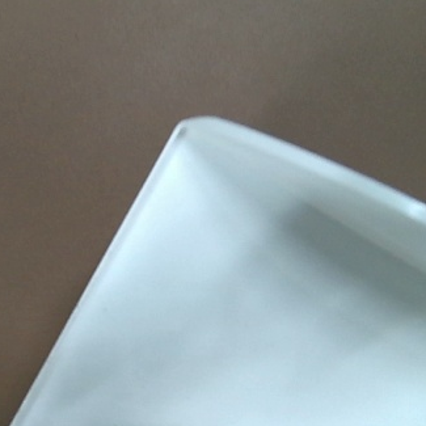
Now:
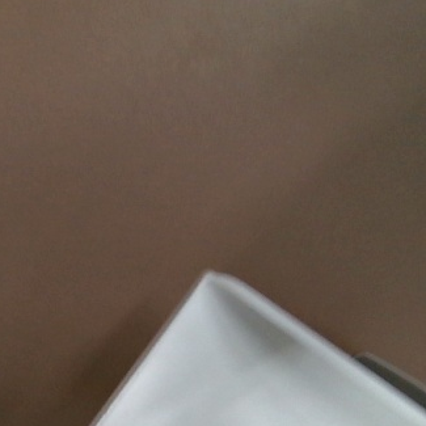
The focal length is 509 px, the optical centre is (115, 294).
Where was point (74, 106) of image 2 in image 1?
[32, 27]
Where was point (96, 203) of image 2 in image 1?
[67, 132]
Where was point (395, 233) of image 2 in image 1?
[398, 135]
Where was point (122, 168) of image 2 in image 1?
[92, 90]
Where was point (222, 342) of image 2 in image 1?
[208, 217]
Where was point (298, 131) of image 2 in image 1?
[279, 31]
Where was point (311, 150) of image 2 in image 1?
[295, 50]
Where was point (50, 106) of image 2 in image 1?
[7, 30]
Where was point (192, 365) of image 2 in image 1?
[176, 249]
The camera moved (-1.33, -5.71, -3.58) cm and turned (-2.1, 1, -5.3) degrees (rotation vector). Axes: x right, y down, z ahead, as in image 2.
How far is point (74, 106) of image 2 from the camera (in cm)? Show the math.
In image 1: (32, 27)
Lens distortion: small
Corrected for the turn = (32, 27) rotated by (2.1, -1, 5.3) degrees = (48, -5)
Shift in y = -5 - 106 = -111 px
Pixels from centre = -5 - 294 = -299 px
Depth = (focal length * move down - pixels from centre * move ahead) / shift = (509 * (-5.71) - (-299) * (-3.58)) / (-111) = (-2906.39 - 1070.42) / (-111) = -3976.81 / (-111) = 35.8 cm
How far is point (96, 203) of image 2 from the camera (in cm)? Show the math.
In image 1: (67, 132)
Lens distortion: small
Corrected for the turn = (67, 132) rotated by (2.1, -1, 5.3) degrees = (74, 107)
Shift in y = 107 - 203 = -96 px
Pixels from centre = 107 - 294 = -187 px
Depth = (focal length * move down - pixels from centre * move ahead) / shift = (509 * (-5.71) - (-187) * (-3.58)) / (-96) = (-2906.39 - 669.46) / (-96) = -3575.85 / (-96) = 37.2 cm
